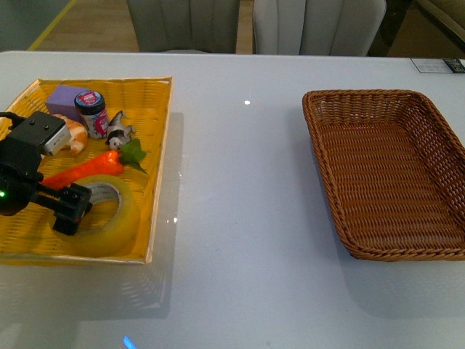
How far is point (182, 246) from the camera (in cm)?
43.2
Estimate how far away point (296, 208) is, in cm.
49.0
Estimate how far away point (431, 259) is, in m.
0.354
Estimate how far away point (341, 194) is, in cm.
47.0
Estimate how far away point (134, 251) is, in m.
0.380
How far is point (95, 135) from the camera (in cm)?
55.3
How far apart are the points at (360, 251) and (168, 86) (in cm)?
46.3
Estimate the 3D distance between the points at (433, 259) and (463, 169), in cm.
20.2
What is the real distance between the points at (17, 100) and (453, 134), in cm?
79.9
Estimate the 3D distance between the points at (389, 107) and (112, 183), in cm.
55.1
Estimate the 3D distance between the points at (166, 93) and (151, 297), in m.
0.383
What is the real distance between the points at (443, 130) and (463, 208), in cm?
14.6
